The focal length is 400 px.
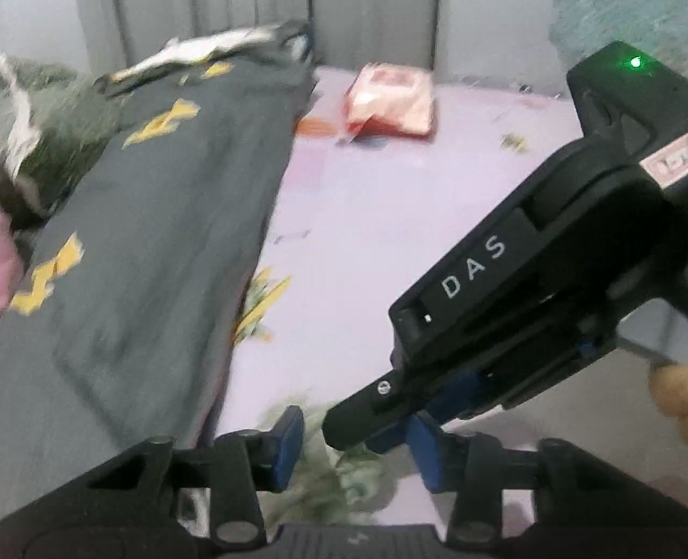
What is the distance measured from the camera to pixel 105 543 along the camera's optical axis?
0.152 ft

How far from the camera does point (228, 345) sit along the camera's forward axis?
0.249 meters

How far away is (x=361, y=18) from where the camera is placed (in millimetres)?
1911

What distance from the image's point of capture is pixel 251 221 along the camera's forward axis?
1.028 feet

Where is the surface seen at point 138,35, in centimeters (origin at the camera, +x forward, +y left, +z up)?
(199.8, 132.3, 160.9)

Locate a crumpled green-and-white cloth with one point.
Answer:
(347, 484)

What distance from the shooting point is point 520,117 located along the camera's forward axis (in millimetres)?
556

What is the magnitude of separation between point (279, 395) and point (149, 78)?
68.2 centimetres

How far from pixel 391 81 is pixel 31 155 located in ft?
1.425

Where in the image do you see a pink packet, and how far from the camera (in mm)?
(390, 99), 462 mm

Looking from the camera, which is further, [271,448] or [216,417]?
[216,417]

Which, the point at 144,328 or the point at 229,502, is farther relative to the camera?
the point at 144,328

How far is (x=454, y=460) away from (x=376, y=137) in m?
0.437

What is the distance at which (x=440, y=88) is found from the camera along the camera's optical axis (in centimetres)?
63.3

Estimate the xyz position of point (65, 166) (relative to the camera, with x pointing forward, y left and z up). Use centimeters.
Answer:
(34.9, 30.2, 13.1)

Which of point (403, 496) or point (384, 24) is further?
point (384, 24)

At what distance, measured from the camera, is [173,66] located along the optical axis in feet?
1.986

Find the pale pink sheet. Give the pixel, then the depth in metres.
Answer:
(406,223), 0.348 metres

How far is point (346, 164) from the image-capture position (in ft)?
1.374

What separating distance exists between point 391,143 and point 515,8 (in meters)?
1.876

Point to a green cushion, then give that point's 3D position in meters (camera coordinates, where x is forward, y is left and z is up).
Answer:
[41,115], at (0.331, 0.339, 0.194)
